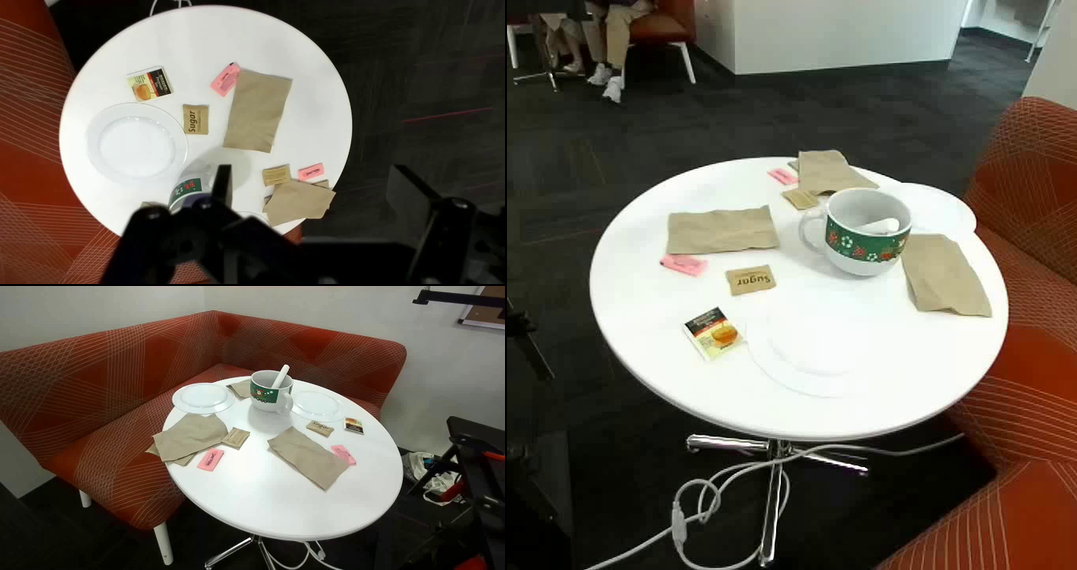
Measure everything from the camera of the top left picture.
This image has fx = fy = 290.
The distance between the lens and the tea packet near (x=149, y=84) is 51.3cm.
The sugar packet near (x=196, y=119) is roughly 4.7cm across.
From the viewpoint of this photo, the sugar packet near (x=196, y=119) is 56.2cm away.
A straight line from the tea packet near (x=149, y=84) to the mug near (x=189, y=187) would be 20.5cm long.
